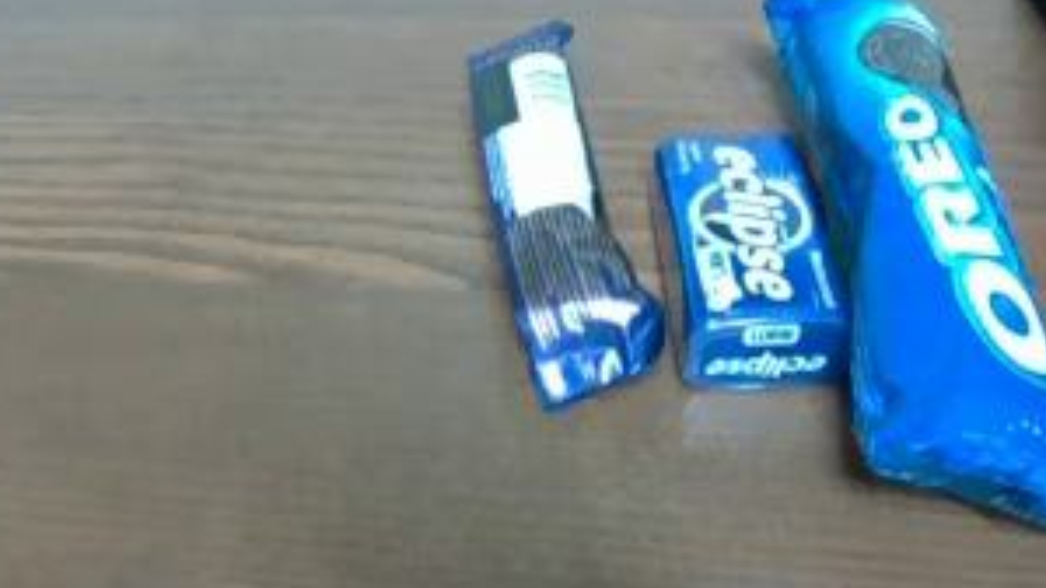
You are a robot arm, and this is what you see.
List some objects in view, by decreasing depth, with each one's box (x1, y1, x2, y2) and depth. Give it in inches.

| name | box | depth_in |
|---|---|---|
| blue Eclipse gum pack | [658, 136, 850, 388] | 10.9 |
| dark blue snack bar | [469, 21, 665, 410] | 10.9 |

